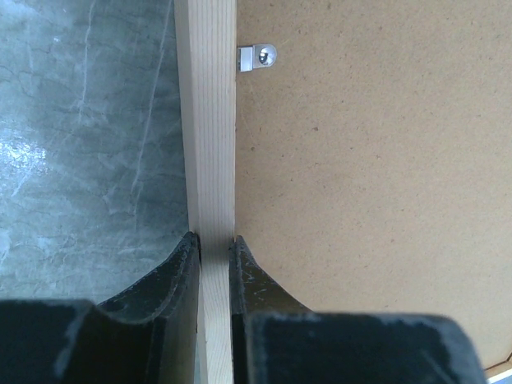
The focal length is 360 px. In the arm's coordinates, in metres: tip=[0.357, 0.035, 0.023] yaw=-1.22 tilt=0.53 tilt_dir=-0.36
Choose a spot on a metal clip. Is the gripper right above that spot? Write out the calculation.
Metal clip: at (256, 56)
Spot straight below the gripper: (214, 235)
Error right in the image ≈ 0.015 m
Error up in the image ≈ 0.072 m
Image right, in the arm's axes = (cos(yaw), sin(yaw)) = (cos(-1.22), sin(-1.22)) = (0.344, -0.939)
Image up, in the arm's axes = (-sin(yaw), cos(yaw)) = (0.939, 0.344)
Move = error right · image right + error up · image up = 0.015 · (0.344, -0.939) + 0.072 · (0.939, 0.344) = (0.073, 0.011) m
Goal = tip + move = (0.357, 0.035) + (0.073, 0.011) = (0.430, 0.046) m
Distance to move = √(0.073² + 0.011²) = 0.074 m
Lined up (within 0.02 m)? 0.074 ≥ 0.02, so no
